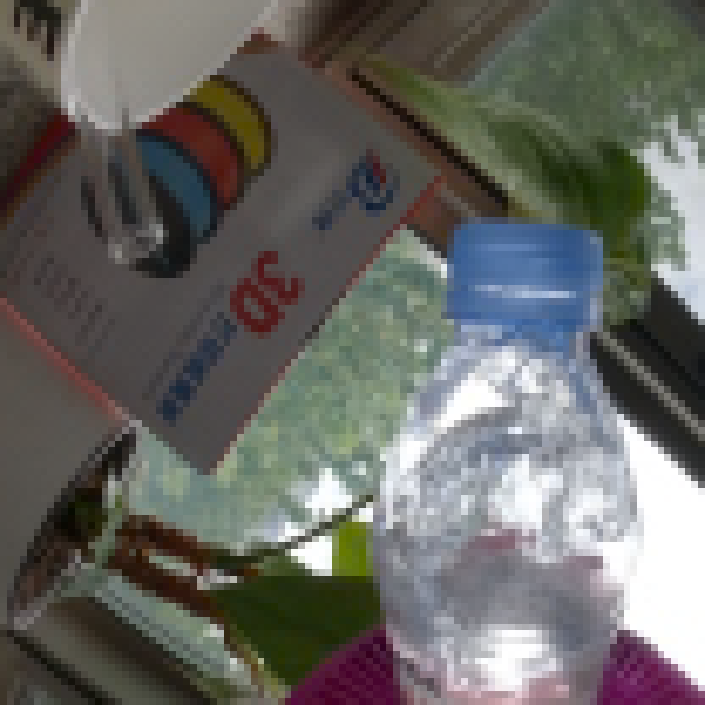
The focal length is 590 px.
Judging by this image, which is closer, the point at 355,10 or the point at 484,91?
the point at 355,10

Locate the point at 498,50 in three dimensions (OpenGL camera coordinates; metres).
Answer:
(0.145, 0.343, -0.594)

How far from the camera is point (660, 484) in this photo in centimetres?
69.2

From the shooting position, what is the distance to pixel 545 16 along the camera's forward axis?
22.98 inches

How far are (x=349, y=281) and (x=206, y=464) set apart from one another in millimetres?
124

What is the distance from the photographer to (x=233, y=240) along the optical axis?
0.303 metres

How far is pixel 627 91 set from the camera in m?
0.589

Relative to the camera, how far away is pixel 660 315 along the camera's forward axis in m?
0.538

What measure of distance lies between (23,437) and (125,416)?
65 millimetres

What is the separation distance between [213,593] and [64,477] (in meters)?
0.104

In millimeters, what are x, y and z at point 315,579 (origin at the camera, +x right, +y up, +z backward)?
(-25, -126, -318)

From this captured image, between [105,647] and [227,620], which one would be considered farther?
[105,647]

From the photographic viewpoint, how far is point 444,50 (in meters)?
0.517

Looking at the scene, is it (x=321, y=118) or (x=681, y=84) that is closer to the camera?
(x=321, y=118)

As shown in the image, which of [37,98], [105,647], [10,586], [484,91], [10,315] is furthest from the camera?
[105,647]

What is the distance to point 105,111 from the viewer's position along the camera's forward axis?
4.41 inches

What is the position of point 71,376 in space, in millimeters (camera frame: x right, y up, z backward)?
(-162, -10, -308)

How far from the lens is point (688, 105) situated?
0.585 metres

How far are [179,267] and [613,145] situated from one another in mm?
224

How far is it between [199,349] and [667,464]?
637 millimetres

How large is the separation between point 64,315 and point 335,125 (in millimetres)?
180

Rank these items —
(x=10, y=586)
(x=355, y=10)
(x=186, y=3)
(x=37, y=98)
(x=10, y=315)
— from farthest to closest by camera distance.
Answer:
(x=355, y=10)
(x=10, y=315)
(x=37, y=98)
(x=10, y=586)
(x=186, y=3)

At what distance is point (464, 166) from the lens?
1.742 ft
